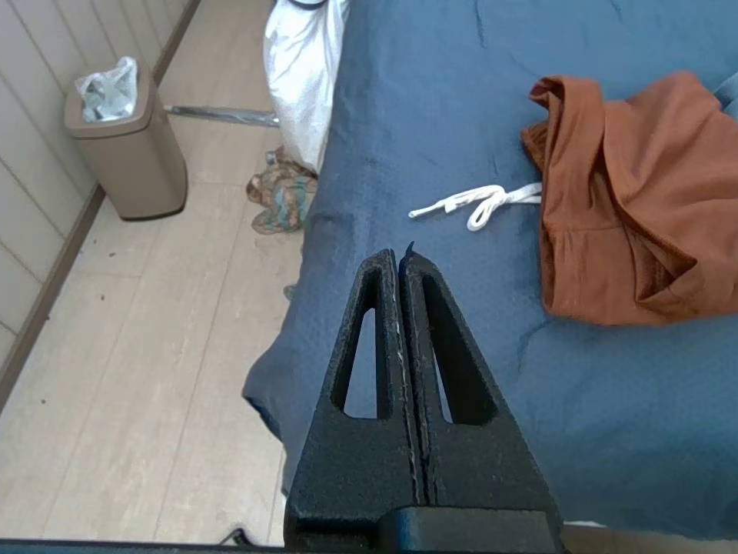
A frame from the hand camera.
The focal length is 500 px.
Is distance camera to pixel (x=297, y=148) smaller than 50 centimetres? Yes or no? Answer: No.
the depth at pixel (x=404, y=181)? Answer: 55 centimetres.
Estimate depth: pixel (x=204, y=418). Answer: 101 centimetres.
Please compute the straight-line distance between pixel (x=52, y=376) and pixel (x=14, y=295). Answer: 19 centimetres.
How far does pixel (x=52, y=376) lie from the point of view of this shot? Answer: 106 centimetres.
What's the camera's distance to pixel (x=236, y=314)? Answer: 114 centimetres.
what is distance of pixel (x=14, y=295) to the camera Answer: 105 centimetres.
